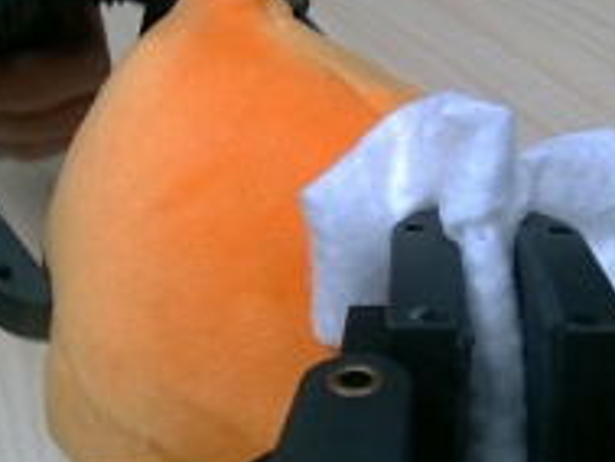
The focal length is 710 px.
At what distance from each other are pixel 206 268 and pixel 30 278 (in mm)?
48

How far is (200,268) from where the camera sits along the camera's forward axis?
0.117m

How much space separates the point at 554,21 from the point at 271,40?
0.270 meters

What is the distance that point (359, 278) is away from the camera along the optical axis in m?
0.103

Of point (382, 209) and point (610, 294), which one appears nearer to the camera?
point (610, 294)

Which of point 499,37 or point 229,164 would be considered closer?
point 229,164

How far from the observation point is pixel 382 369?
0.070m

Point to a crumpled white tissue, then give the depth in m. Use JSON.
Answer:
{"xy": [460, 174], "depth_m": 0.102}

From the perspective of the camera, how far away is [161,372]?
11.7 cm

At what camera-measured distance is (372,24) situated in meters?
0.373

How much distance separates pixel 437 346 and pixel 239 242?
2.04 inches

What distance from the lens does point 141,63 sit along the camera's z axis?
13.0 centimetres

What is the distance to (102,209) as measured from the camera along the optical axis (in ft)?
0.401

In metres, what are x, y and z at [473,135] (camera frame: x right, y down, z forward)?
(0.025, -0.015, 0.105)

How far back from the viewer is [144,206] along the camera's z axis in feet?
0.391

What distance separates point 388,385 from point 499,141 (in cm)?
5.2

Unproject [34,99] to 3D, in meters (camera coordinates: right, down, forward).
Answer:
(-0.078, -0.038, 0.217)

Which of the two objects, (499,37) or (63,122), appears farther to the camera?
(499,37)
